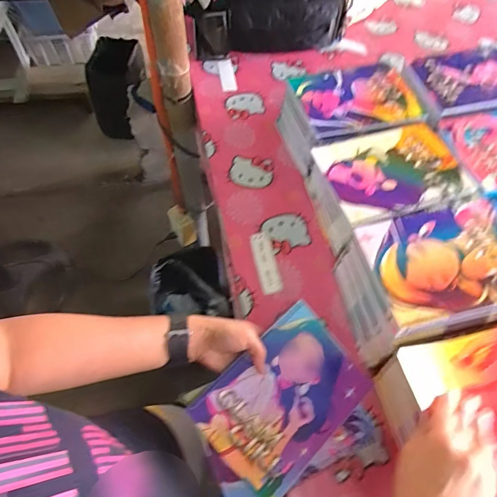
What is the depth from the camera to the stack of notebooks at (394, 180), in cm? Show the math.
Opposite edges: (312, 150), (475, 189)
True size across the view ~ 27.1 cm
Size in the image = sqrt((475 - 312)**2 + (189 - 150)**2) = 168 px
Focal length ~ 390 px
Depth = focal length * true size / size in the image = 390 * 27.1 / 168 = 62.9 cm
